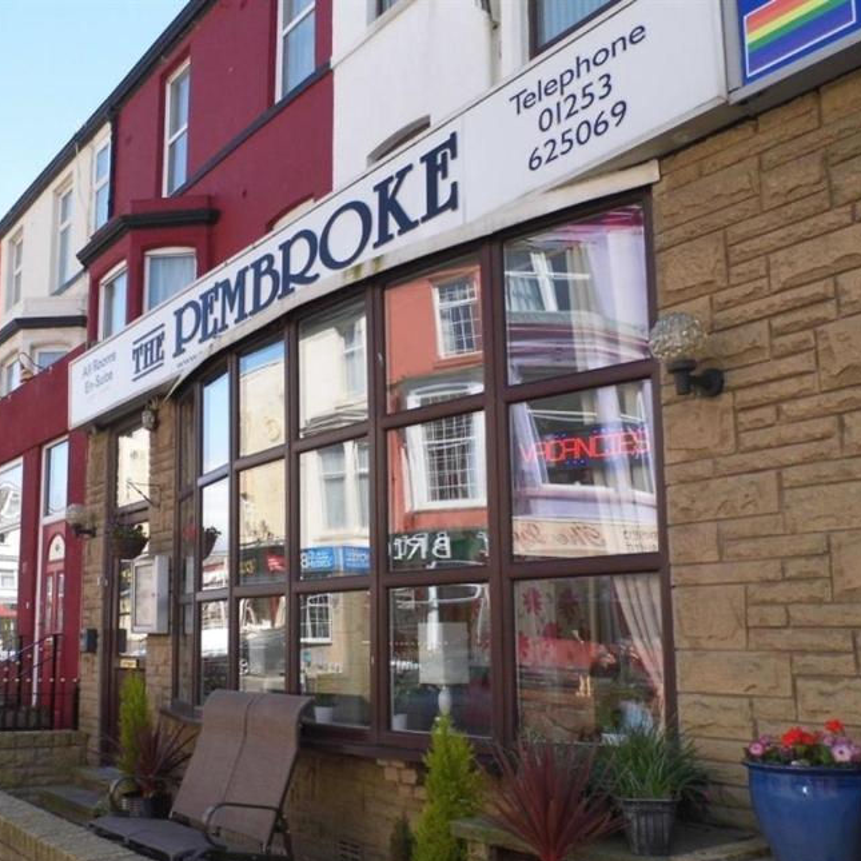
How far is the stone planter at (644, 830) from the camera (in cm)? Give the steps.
Opposite edges: (620, 818), (676, 818)
True size ≈ 20.3 cm
Size in the image = 676 − 620 = 56 px
Focal length ≈ 1010 px
Distance = focal length × true size / size in the image = 1010 × 20.3 / 56 = 366.1 cm
